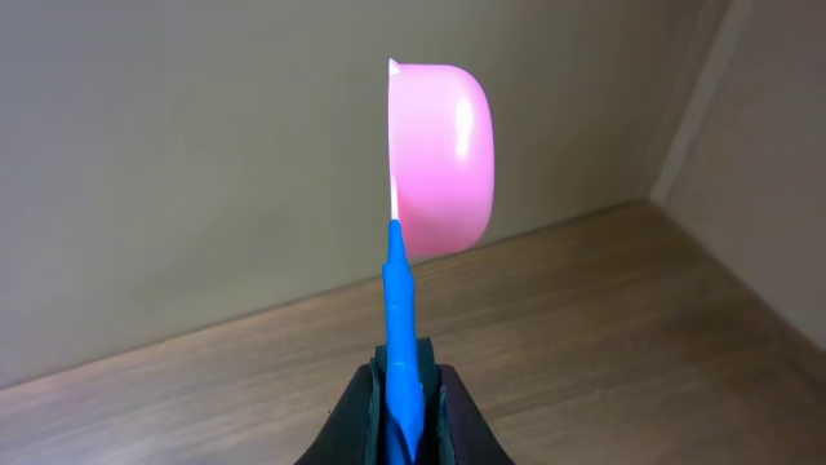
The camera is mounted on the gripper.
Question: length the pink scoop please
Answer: 6.5 centimeters

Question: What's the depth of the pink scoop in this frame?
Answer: 13.3 centimeters

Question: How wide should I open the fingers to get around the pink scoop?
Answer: 3.4 centimeters

